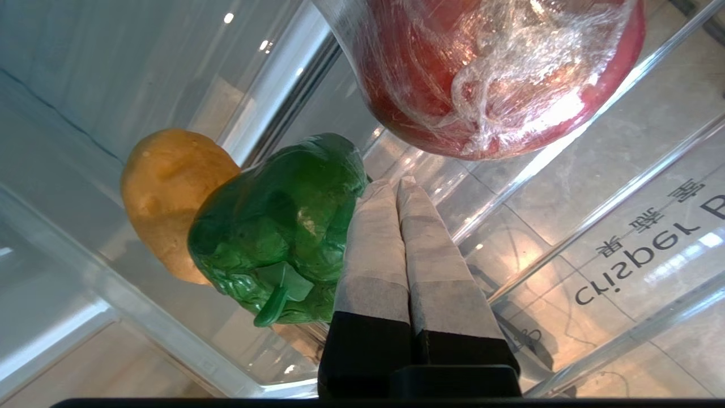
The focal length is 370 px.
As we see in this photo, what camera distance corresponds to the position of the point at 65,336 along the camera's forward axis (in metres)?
0.25

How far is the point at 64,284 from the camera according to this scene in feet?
0.79

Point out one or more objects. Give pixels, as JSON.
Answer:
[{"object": "potato", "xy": [166, 193]}, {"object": "bell pepper", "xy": [281, 226]}]

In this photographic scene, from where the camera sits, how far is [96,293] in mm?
253

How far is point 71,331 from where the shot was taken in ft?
0.83

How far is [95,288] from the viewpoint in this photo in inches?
9.89
